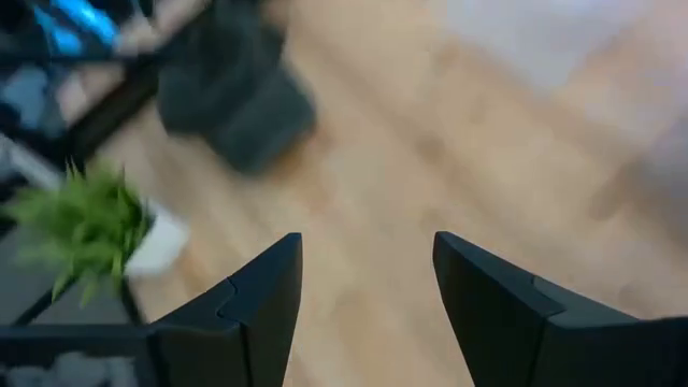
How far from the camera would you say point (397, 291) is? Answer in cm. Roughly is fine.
34 cm

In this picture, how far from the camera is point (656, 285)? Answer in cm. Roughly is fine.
28 cm

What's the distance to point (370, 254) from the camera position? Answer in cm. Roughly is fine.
36 cm

